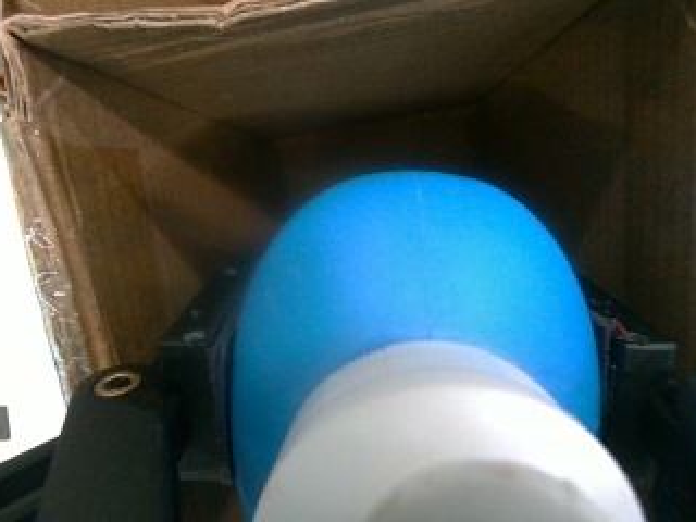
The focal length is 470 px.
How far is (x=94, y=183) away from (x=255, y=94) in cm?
3.6

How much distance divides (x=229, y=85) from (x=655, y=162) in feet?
0.239

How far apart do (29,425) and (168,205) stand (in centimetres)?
26.5

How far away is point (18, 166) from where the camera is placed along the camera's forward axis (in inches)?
2.43

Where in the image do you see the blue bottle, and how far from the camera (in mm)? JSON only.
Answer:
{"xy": [412, 303], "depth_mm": 66}

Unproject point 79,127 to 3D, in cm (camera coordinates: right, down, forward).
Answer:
(-4.1, -2.1, 7.2)

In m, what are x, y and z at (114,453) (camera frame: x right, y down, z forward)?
(-0.027, 0.022, 0.054)

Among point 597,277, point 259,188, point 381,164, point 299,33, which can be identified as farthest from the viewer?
point 381,164

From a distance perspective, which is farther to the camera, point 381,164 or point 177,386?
point 381,164

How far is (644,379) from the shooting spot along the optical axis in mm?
68

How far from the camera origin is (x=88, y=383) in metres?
0.064

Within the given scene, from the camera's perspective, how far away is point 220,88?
0.278 feet

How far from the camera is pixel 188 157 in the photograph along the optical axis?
0.097 meters

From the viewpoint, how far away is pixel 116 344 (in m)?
0.067

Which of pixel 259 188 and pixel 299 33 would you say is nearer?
pixel 299 33

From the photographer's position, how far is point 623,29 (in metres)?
0.071

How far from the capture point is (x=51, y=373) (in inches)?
10.49

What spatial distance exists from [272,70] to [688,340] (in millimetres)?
75
